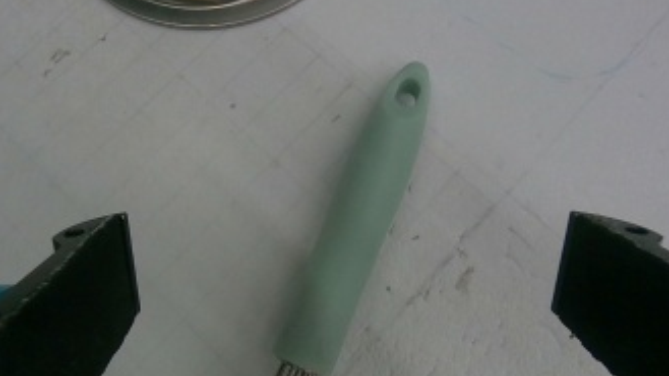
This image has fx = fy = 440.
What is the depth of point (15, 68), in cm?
19.4
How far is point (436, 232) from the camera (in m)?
0.17
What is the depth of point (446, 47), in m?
0.19
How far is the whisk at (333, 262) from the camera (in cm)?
14.9
